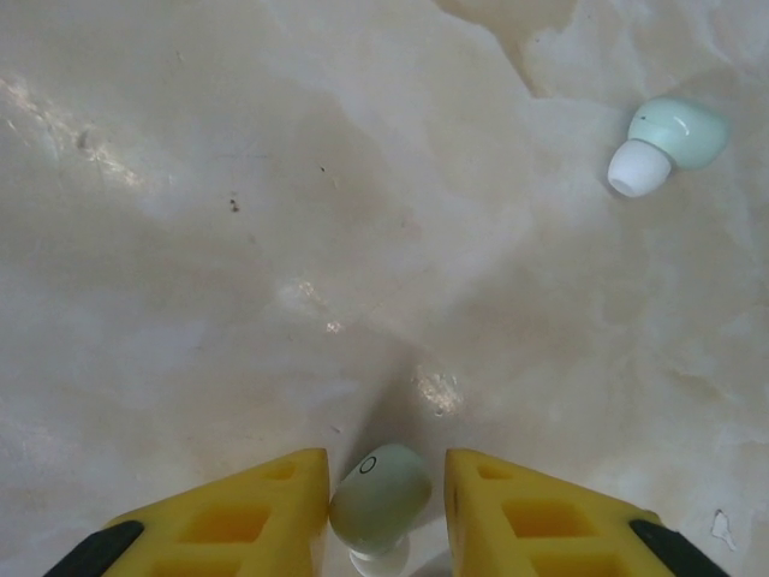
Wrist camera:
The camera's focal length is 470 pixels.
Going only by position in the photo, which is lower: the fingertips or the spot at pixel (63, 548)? The spot at pixel (63, 548).
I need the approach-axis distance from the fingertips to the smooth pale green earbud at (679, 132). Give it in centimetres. 3.5 cm.
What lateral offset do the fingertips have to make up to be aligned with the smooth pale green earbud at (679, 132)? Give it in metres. Right by 0.062 m.
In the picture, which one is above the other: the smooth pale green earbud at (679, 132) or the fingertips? The smooth pale green earbud at (679, 132).
